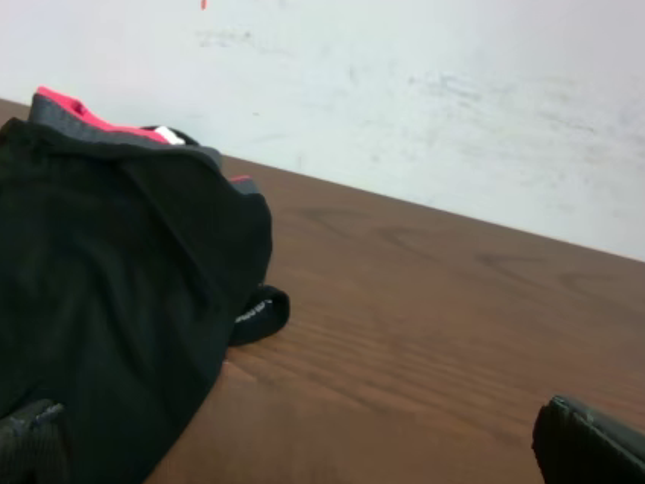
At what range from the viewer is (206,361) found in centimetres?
30.5

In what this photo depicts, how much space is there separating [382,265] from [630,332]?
248mm

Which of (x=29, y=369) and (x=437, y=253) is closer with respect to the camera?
(x=29, y=369)

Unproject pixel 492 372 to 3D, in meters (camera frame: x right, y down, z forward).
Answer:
(0.129, 0.099, 0.380)

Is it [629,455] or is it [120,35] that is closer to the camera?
[629,455]

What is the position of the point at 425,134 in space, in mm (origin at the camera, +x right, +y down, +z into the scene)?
(119, -125, 583)

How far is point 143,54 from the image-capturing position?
1.837 ft

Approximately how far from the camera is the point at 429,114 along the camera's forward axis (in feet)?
1.875

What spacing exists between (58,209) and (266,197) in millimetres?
241

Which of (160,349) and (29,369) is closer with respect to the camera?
(29,369)

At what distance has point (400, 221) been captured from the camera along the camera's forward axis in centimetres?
57.0

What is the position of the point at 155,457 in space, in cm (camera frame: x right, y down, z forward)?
(-8.6, 11.1, 24.9)

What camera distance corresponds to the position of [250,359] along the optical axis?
327 millimetres

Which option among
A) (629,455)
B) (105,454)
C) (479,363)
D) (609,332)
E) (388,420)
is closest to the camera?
(629,455)

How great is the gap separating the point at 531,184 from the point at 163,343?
1.585ft

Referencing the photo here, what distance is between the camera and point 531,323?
1.486 ft

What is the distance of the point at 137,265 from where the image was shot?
32.3 cm

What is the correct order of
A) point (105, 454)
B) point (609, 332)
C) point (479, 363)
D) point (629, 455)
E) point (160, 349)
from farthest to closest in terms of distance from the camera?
point (609, 332) → point (479, 363) → point (160, 349) → point (105, 454) → point (629, 455)

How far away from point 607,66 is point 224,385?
19.99 inches

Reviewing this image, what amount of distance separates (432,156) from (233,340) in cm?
36.6

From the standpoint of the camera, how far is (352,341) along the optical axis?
370 millimetres

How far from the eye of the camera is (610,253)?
2.103 feet
